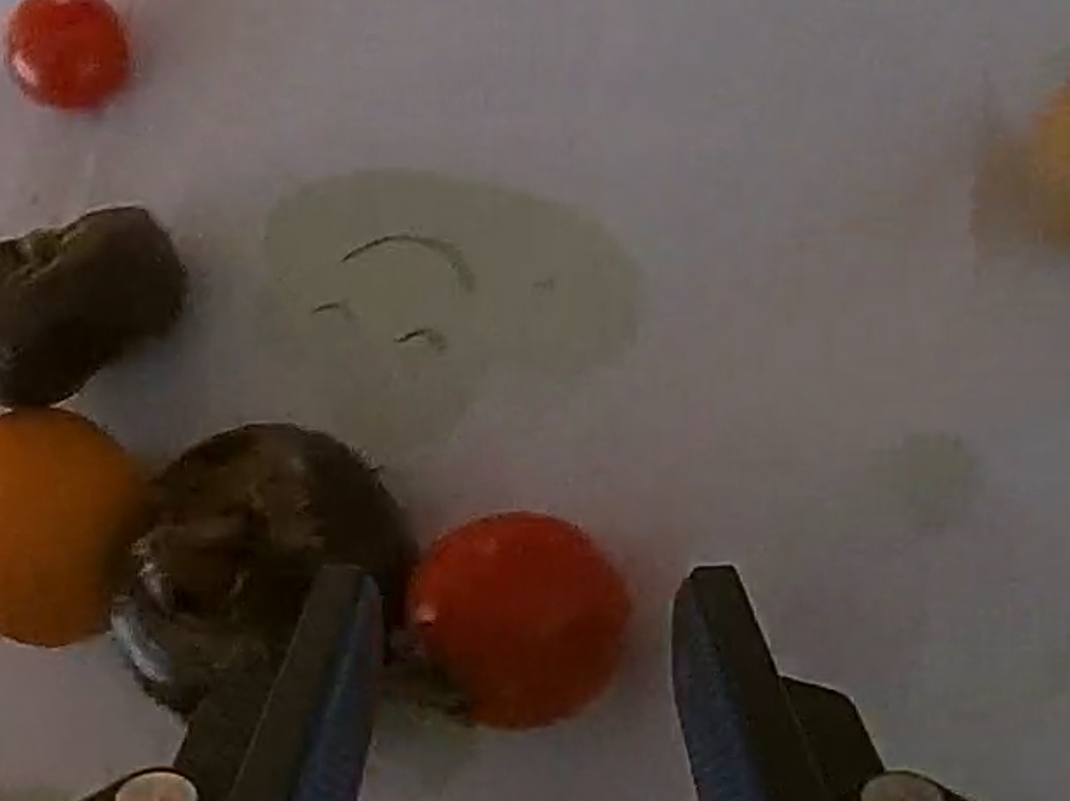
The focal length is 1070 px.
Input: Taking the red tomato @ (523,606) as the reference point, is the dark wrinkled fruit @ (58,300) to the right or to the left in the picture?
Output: Left.
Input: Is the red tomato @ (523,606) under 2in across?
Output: Yes.
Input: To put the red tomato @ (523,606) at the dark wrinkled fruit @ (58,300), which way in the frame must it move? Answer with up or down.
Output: Up.
